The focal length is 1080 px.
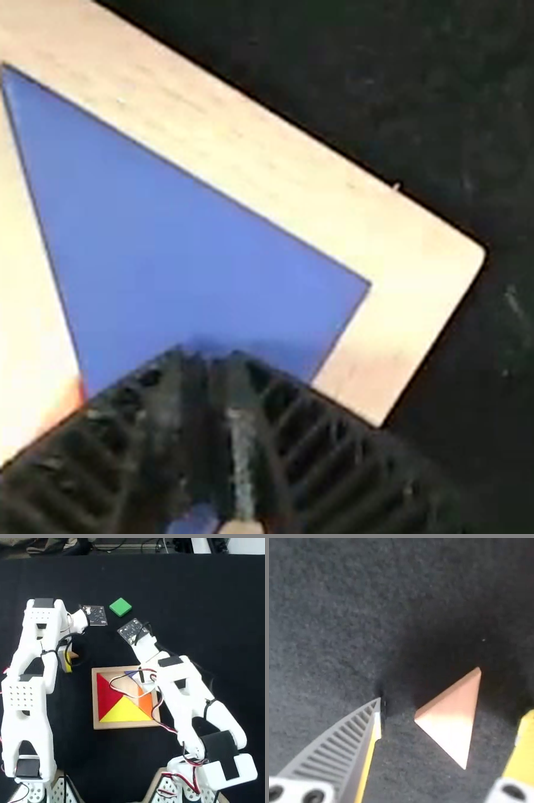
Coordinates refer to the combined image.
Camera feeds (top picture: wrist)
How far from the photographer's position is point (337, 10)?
0.129 meters

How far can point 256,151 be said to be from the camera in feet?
0.423

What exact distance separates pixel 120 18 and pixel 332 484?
0.193 feet

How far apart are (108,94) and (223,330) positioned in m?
0.032

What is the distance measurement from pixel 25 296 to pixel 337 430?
0.042 m

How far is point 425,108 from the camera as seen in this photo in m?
0.132

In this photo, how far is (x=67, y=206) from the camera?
0.129m

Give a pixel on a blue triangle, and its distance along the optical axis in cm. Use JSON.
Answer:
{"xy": [170, 251], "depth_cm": 13.1}

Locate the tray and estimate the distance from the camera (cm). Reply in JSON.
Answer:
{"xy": [261, 170], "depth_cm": 12.9}

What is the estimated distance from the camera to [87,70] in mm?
126

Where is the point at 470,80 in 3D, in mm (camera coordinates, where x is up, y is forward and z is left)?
(23, 131, -25)

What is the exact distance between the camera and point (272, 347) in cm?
13.4

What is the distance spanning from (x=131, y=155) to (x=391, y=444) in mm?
46

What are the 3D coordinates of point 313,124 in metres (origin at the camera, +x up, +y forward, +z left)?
(0.017, 0.131, -0.006)

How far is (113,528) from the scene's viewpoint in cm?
10.0

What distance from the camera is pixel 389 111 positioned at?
0.131 m
